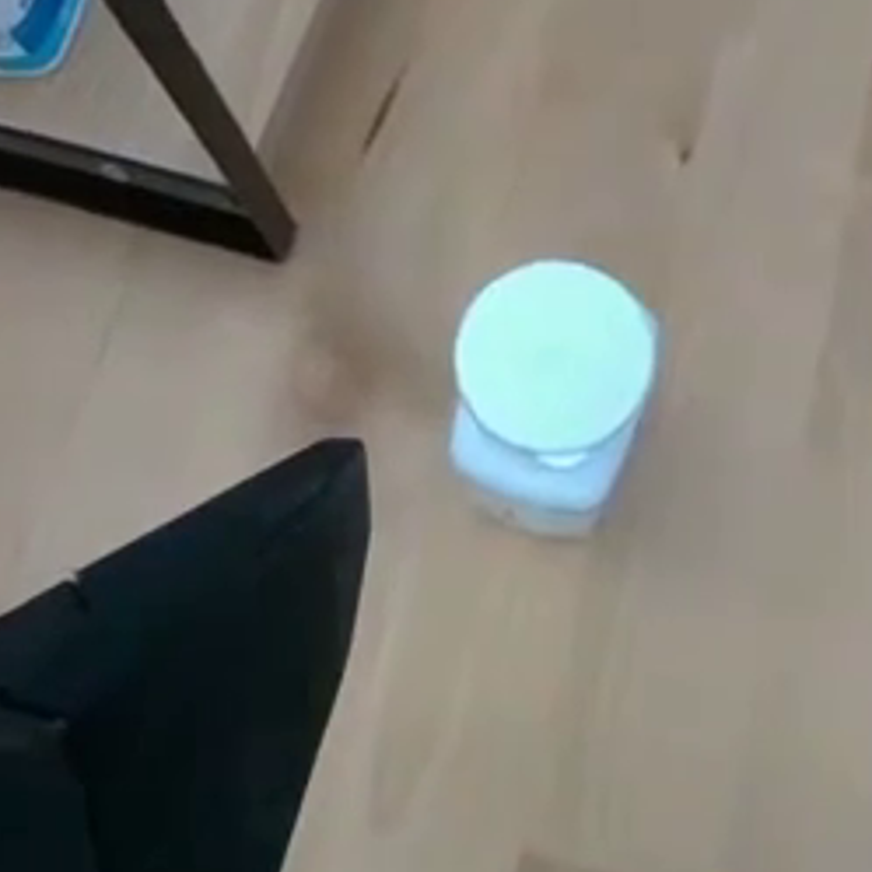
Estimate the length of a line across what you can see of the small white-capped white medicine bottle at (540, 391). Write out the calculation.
True span ≈ 3.8 cm
Edges: (455, 363), (638, 424)
Span in the image = sqrt((638 - 455)^2 + (424 - 363)^2) = 193 px
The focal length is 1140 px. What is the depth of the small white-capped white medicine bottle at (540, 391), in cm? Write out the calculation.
Depth = focal length * true span / span in the image = 1140 * 3.8 / 193 = 22.4 cm
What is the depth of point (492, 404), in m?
0.22
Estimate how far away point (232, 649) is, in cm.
7.8
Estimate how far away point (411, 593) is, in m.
0.29
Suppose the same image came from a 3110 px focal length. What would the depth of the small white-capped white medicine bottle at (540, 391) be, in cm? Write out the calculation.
Depth = focal length * true span / span in the image = 3110 * 3.8 / 193 = 61.2 cm
